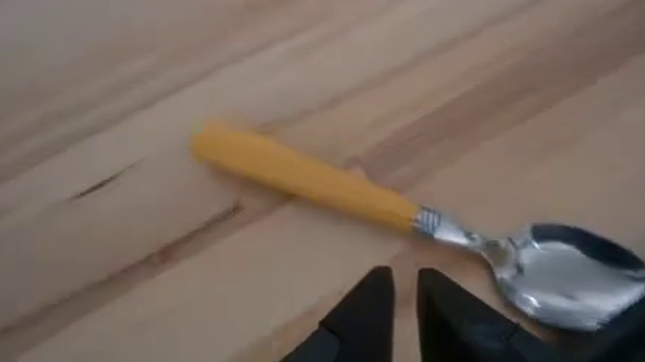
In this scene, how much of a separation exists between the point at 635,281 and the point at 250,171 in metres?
0.16

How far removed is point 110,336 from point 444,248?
0.14m

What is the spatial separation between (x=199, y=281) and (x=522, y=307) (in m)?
0.13

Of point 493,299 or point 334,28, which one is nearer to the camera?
point 493,299

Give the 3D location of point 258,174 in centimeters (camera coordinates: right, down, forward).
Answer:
(-2.5, -0.2, 19.5)

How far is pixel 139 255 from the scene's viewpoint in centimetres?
19.6

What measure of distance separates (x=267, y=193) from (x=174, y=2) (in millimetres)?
106

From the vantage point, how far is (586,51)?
22.8 centimetres

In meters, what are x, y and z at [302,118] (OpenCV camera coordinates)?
(-0.008, -0.028, 0.216)

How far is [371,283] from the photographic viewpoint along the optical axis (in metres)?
0.09

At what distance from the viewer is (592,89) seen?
22.1 cm

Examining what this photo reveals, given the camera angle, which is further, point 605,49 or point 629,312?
point 605,49

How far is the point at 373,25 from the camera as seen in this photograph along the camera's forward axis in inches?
9.16

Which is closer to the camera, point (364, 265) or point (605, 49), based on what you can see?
point (364, 265)

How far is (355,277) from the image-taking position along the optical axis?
0.630 feet

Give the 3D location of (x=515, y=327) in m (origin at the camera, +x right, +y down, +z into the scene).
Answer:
(0.031, 0.024, 0.071)

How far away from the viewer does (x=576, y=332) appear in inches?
6.58

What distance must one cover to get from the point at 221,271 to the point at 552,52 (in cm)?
18.9

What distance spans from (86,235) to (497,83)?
0.19 metres

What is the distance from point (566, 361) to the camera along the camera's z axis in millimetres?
60

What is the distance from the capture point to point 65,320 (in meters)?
0.19
